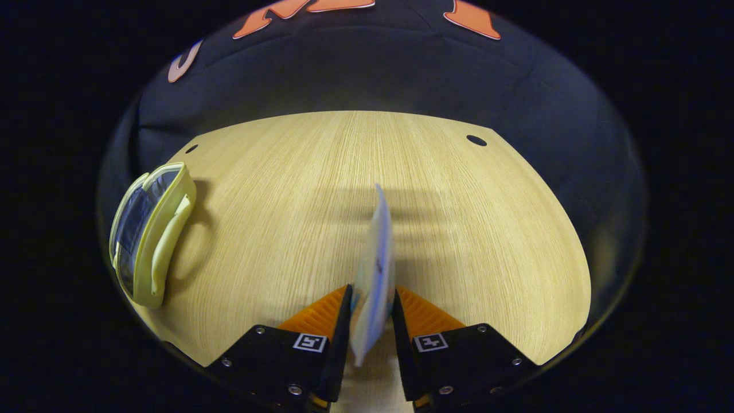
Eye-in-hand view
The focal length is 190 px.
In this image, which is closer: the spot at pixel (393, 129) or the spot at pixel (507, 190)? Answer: the spot at pixel (507, 190)
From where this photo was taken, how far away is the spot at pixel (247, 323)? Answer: 0.115 m
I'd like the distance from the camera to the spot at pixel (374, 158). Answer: 0.276 m
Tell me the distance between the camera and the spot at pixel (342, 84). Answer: 0.340 m
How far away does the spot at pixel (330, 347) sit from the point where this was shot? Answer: 0.064 m
